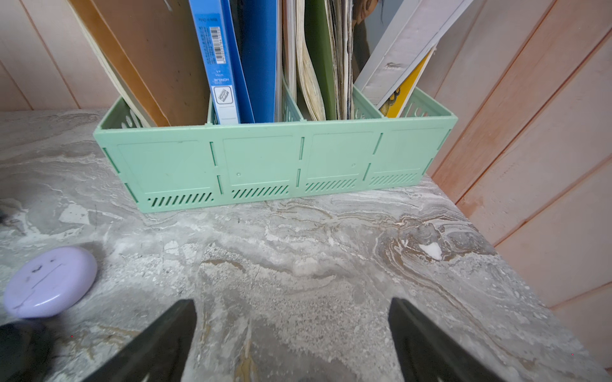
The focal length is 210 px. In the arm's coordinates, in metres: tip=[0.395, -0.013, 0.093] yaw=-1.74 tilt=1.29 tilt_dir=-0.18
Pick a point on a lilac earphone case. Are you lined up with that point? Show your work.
Lilac earphone case: at (49, 281)
Spot straight below the gripper: (289, 356)
Error right in the image ≈ -0.176 m
Error up in the image ≈ 0.034 m
Image right, in the arm's axes = (cos(yaw), sin(yaw)) = (cos(-1.74), sin(-1.74)) = (-0.168, -0.986)
Image up, in the arm's axes = (-sin(yaw), cos(yaw)) = (0.986, -0.168)
Move = error right · image right + error up · image up = -0.176 · (-0.168, -0.986) + 0.034 · (0.986, -0.168) = (0.063, 0.168) m
Target = tip + move = (0.395, -0.013) + (0.063, 0.168) = (0.458, 0.155) m
Distance to move = √(0.063² + 0.168²) = 0.179 m
Lined up (within 0.02 m)? 0.179 ≥ 0.02, so no
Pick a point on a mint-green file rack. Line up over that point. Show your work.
Mint-green file rack: at (274, 165)
Spot straight below the gripper: (289, 356)
Error right in the image ≈ -0.019 m
Error up in the image ≈ 0.131 m
Image right, in the arm's axes = (cos(yaw), sin(yaw)) = (cos(-1.74), sin(-1.74)) = (-0.168, -0.986)
Image up, in the arm's axes = (-sin(yaw), cos(yaw)) = (0.986, -0.168)
Move = error right · image right + error up · image up = -0.019 · (-0.168, -0.986) + 0.131 · (0.986, -0.168) = (0.132, -0.003) m
Target = tip + move = (0.395, -0.013) + (0.132, -0.003) = (0.527, -0.016) m
Distance to move = √(0.132² + (-0.003)²) = 0.132 m
Lined up to begin with (within 0.02 m)? 0.132 ≥ 0.02, so no
